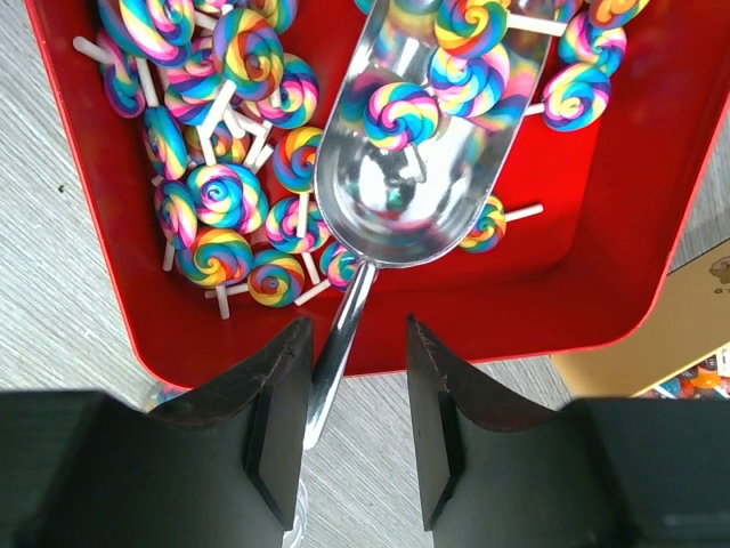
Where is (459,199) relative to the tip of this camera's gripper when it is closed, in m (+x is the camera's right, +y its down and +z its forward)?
(0.035, -0.044, 0.007)

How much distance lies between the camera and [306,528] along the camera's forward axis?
0.286 meters

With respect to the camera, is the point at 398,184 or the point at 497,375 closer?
the point at 398,184

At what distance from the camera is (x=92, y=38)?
0.412ft

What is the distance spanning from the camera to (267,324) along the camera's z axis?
0.618ft

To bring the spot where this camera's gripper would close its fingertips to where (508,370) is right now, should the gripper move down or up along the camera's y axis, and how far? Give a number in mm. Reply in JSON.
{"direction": "down", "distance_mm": 36}

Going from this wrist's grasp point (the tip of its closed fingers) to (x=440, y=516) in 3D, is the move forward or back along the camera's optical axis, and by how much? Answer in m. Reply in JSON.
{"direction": "back", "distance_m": 0.068}

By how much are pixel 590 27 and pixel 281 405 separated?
16.9 cm

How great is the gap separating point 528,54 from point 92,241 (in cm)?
17.8

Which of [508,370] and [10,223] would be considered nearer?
[10,223]

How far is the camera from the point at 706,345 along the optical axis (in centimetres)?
19.6

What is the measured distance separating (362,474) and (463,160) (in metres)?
0.200

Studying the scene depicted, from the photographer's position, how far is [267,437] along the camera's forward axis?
7.6 cm

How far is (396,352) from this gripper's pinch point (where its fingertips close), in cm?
3.6

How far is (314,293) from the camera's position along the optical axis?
0.648 feet

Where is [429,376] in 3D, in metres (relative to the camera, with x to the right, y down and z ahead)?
(0.013, 0.021, 0.094)

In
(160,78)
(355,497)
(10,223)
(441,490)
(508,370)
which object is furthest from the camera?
(355,497)

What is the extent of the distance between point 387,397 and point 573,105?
16.5cm

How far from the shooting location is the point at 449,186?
0.157 metres

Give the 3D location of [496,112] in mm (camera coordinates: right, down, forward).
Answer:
(45, -56, 154)

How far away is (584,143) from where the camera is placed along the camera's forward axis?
189 mm

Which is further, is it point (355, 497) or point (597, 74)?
point (355, 497)

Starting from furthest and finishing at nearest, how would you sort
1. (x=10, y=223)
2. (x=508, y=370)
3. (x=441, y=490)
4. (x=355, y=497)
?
(x=355, y=497)
(x=508, y=370)
(x=10, y=223)
(x=441, y=490)

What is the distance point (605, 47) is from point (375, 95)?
0.090 m

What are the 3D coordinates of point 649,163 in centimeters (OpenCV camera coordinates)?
(10.2, -4.0, 16.0)

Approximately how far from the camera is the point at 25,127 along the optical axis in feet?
0.510

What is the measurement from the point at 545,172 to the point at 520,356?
0.080m
